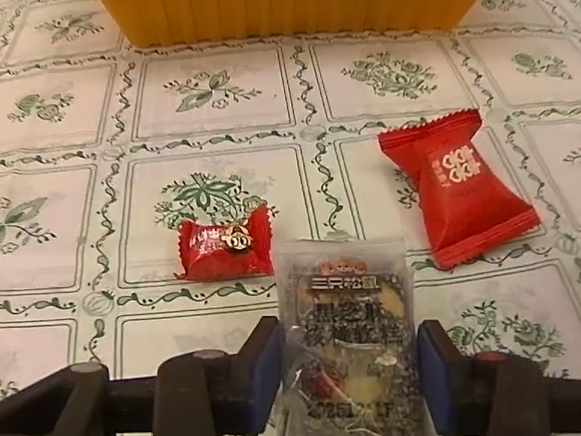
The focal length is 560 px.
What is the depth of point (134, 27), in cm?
30.1
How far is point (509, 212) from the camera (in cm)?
22.8
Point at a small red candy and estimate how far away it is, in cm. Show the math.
Location: (471, 212)
Endpoints: (431, 122), (490, 248)
Span in the image = √((490 - 431)² + (248 - 122)²) = 139 px
True span ≈ 6.1 cm
Depth = focal length · true span / span in the image = 560 · 6.1 / 139 = 24.6 cm
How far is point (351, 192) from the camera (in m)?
0.25
